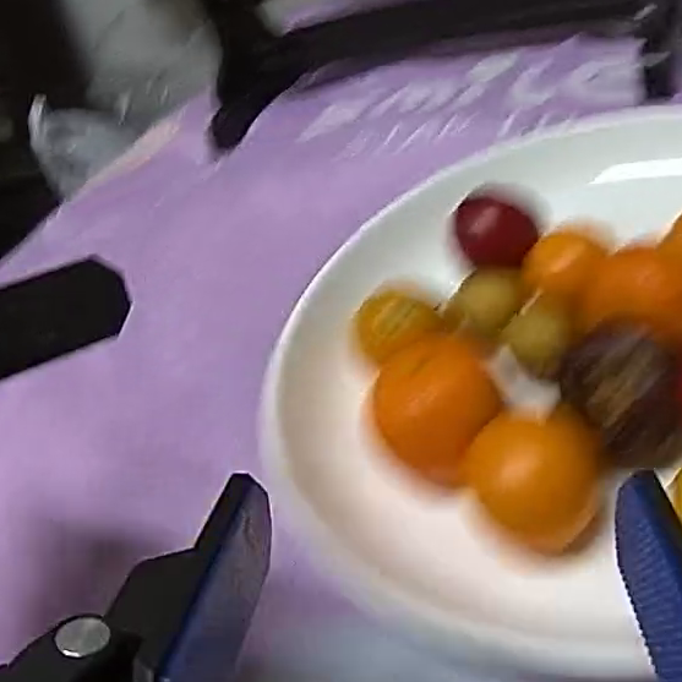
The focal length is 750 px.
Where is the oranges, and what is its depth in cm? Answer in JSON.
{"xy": [535, 481], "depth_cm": 19.0}
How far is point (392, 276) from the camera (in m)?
0.316
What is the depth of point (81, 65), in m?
1.508
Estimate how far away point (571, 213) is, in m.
0.328
